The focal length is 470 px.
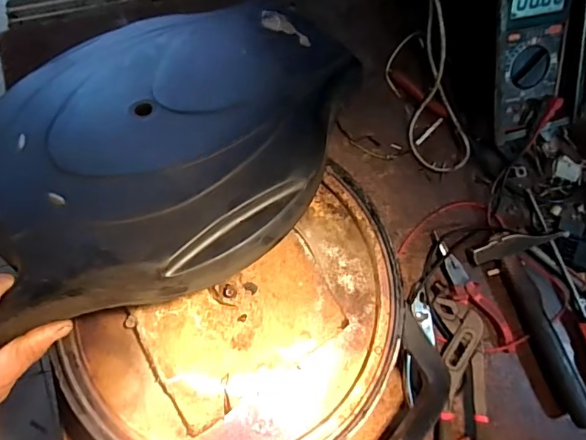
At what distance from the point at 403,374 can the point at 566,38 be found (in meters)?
0.38

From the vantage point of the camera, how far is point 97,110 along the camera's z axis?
39.9 centimetres

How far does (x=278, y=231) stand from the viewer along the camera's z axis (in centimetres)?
36.9

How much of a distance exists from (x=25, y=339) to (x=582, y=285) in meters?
0.55

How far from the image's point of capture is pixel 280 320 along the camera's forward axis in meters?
0.42

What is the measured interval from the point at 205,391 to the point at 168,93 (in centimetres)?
25.6

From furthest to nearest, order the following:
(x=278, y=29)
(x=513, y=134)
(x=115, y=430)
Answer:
(x=513, y=134) > (x=278, y=29) > (x=115, y=430)

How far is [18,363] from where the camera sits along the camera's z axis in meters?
0.33

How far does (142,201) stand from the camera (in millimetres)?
353

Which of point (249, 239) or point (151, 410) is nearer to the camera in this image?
point (249, 239)

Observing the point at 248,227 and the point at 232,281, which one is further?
the point at 232,281

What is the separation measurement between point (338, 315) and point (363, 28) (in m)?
0.33

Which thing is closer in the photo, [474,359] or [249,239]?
[249,239]

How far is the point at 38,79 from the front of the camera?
16.85 inches

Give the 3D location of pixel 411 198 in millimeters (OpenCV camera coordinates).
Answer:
(132, -26, 541)

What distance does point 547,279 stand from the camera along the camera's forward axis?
0.54 meters

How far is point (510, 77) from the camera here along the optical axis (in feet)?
1.57

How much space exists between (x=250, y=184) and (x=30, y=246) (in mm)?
165

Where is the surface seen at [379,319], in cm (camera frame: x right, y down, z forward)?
(7.7, 8.8, 43.7)

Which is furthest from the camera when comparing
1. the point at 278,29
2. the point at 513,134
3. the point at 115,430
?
the point at 513,134

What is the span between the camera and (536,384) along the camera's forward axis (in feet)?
1.80

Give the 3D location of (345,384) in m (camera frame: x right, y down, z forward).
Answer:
(0.045, 0.142, 0.426)

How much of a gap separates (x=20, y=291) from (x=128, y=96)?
186mm
